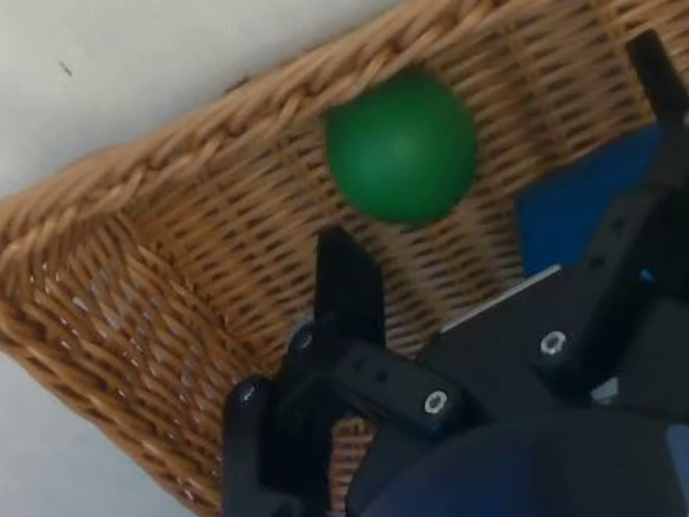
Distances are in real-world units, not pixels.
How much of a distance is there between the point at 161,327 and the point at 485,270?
0.111 m

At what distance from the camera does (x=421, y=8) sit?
21.5 centimetres

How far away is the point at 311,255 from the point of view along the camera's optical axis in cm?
31.9

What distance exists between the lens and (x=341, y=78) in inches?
8.94

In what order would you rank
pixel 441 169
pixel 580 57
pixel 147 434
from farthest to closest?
pixel 147 434
pixel 580 57
pixel 441 169

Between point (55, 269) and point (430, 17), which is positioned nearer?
point (430, 17)

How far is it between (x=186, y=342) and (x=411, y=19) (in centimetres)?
15.8

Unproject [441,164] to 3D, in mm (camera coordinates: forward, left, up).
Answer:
(247, -25, 24)

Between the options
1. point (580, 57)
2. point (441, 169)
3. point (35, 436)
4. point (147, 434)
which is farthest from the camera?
point (35, 436)

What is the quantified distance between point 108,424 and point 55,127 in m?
0.098

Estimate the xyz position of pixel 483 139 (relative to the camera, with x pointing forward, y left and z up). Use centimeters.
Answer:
(29.2, -4.3, 3.7)

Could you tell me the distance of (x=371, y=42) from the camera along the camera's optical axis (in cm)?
22.0

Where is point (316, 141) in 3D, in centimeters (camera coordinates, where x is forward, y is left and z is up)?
(29.7, 0.9, 3.6)

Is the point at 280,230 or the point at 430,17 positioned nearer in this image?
the point at 430,17

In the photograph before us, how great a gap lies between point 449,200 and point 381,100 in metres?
0.033

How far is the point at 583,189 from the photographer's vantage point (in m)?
0.274

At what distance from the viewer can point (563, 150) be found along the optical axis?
0.292 meters

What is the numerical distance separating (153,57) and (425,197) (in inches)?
4.03

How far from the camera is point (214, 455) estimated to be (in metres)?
0.334

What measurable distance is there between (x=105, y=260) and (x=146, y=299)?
20 mm

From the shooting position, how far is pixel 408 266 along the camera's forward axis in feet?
1.058

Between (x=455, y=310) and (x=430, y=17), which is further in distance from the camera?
(x=455, y=310)

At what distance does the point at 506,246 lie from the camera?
31.5 cm
